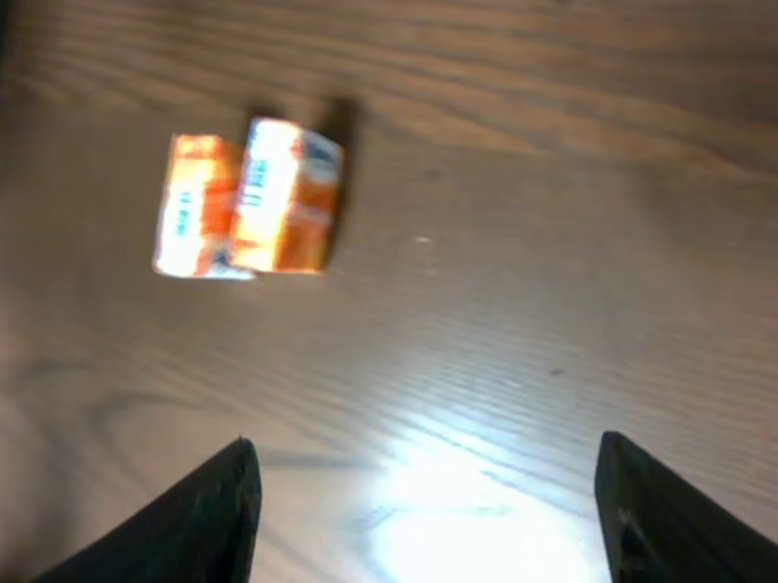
Operator: In the camera image, with column numbers increasing rightward, does the pinched orange packet at (x=198, y=209) have a smaller or larger column number than the gripper?
Robot: Smaller
Operator: As seen from the camera, a string stretched from the gripper to the pinched orange packet at (x=198, y=209) would run in which direction, left or right?
Robot: Left
